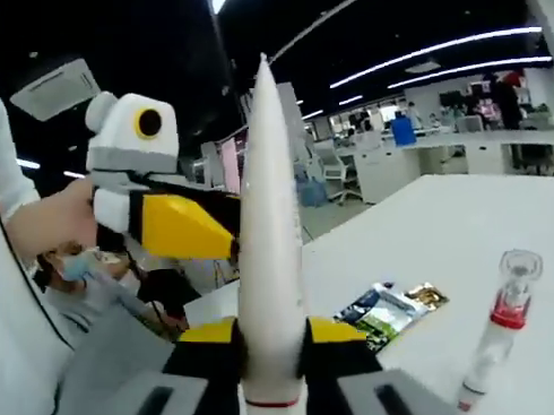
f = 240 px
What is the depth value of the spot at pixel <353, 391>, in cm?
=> 5.0 cm
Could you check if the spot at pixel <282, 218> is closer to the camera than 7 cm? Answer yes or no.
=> no
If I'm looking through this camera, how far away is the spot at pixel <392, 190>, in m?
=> 2.635 m
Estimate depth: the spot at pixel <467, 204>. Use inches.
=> 21.9 in
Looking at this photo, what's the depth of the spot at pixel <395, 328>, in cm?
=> 27.7 cm
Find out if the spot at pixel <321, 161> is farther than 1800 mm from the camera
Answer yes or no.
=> yes
